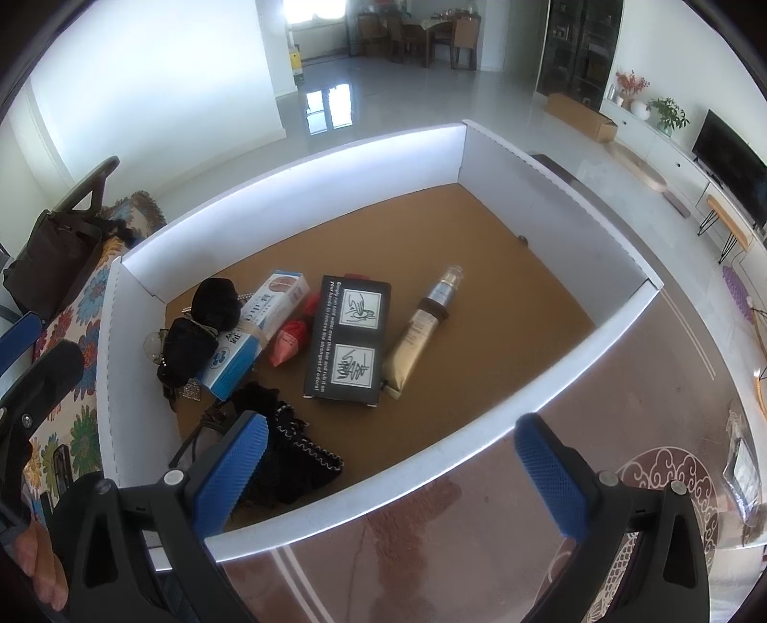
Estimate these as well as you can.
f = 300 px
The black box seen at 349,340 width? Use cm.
5.9 cm
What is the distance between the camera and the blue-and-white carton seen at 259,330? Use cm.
24.8 cm
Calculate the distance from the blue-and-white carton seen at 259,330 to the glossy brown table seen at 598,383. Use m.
0.340 m
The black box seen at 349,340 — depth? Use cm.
24.0 cm
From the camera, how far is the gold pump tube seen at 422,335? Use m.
0.267 m
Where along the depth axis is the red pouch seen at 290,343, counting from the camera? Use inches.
10.2 in
